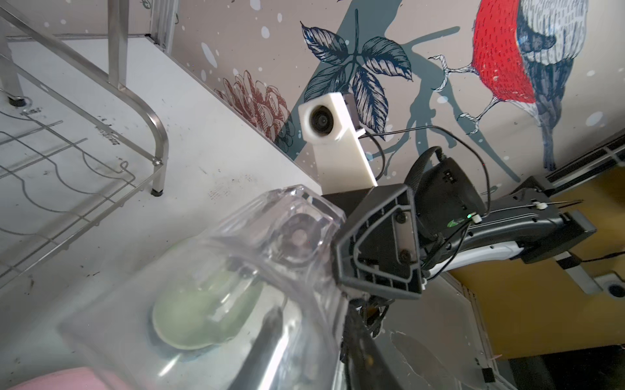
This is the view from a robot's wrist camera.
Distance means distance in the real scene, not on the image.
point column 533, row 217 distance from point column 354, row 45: 450 millimeters
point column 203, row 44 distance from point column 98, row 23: 223 millimeters
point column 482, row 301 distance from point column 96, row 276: 1097 millimeters
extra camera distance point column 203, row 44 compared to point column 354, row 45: 121 millimeters
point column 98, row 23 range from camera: 510 millimeters
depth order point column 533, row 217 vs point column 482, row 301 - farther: point column 482, row 301
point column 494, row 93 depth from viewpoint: 470 millimeters
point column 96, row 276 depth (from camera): 278 millimeters
